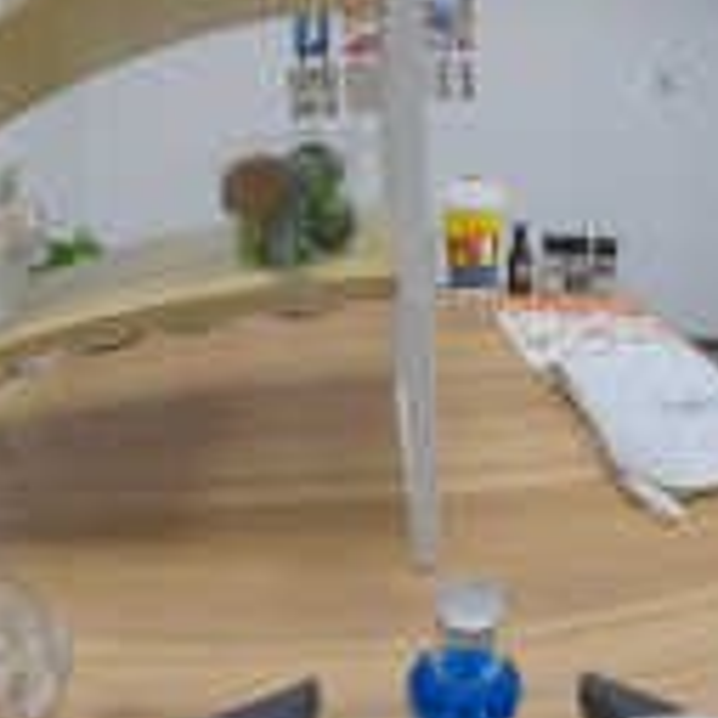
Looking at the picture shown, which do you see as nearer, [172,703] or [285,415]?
[172,703]

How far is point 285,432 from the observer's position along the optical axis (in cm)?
38.6

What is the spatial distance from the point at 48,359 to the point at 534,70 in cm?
191.9

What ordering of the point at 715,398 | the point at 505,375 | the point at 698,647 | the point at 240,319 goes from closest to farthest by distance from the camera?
the point at 698,647 → the point at 715,398 → the point at 505,375 → the point at 240,319

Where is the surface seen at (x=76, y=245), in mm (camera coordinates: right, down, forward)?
(-873, -383, 1303)

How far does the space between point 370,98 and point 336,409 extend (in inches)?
67.54

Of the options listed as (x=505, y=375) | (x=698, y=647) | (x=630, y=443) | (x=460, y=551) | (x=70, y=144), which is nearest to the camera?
(x=698, y=647)

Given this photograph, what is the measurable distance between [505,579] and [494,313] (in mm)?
399

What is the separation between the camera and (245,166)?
0.127m

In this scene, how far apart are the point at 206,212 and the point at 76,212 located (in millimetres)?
598

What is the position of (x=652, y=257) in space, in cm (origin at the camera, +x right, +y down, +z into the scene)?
(131.8, -53.1, 196.9)

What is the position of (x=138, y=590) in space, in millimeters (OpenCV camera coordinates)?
(-137, 128, 249)

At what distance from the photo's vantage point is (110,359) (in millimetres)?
598

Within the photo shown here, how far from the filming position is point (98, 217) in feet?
6.340

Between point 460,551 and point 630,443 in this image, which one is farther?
point 630,443

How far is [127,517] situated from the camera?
1.020 feet

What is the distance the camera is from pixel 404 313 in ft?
0.590

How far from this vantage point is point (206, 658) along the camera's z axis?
0.205 m

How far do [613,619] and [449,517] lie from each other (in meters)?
0.115

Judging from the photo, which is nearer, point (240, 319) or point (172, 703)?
point (172, 703)

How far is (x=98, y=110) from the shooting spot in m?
1.715

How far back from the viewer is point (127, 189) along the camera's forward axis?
6.195ft

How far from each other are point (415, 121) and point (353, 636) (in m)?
0.222
